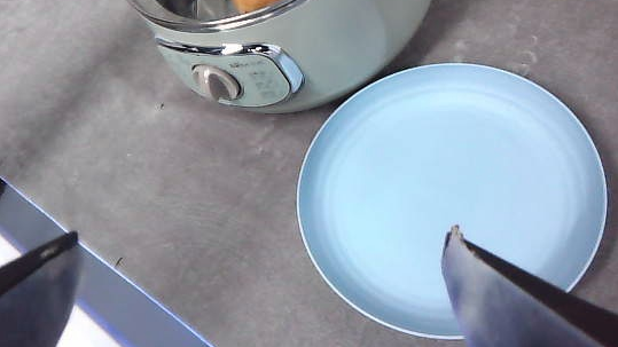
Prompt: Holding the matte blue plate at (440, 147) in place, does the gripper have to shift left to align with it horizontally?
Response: nope

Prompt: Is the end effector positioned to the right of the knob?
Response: yep

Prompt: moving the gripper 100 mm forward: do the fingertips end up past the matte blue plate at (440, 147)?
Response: nope

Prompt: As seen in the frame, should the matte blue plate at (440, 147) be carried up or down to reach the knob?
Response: up

